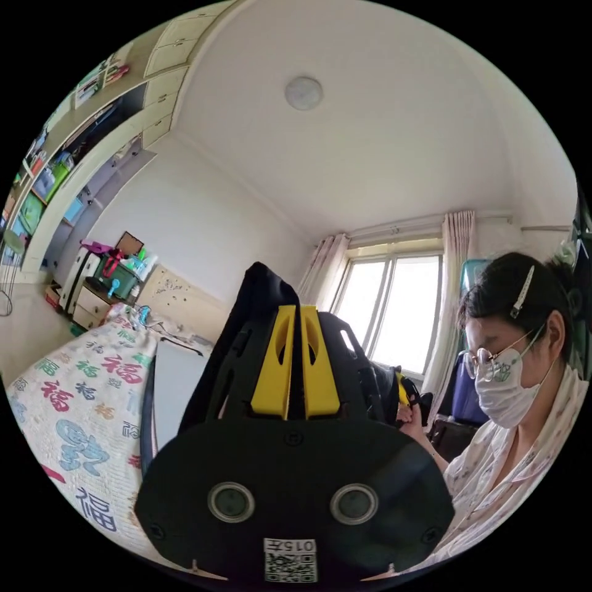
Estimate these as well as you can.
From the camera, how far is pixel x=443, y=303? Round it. 1.75 m
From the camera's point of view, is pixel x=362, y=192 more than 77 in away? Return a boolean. True
